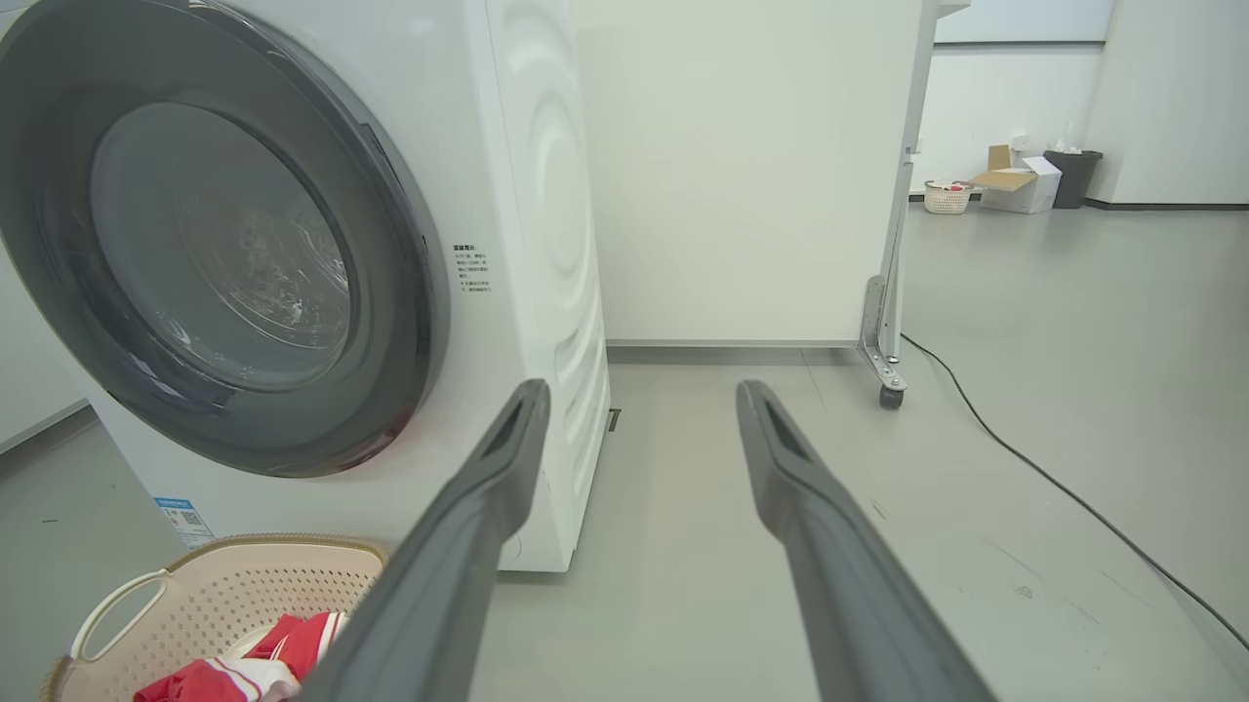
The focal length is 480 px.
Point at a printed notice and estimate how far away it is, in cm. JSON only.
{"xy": [470, 259], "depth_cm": 42.6}
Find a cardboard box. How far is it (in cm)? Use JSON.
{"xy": [1021, 188], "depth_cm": 250.4}
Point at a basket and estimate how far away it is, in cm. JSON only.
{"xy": [249, 578], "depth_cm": 56.6}
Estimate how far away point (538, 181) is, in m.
0.509
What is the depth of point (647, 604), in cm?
61.1
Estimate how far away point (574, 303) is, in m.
0.659
